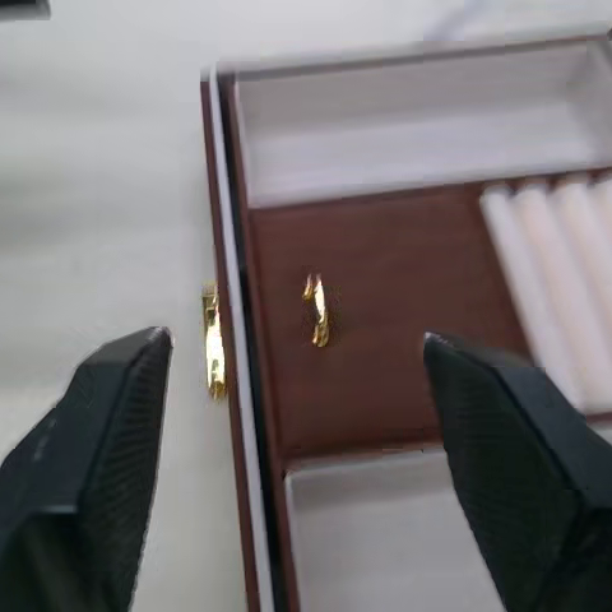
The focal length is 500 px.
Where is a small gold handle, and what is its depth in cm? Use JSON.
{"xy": [315, 292], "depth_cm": 15.1}
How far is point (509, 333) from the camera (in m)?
0.146
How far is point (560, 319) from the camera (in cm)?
15.1
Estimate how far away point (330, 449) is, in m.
0.135
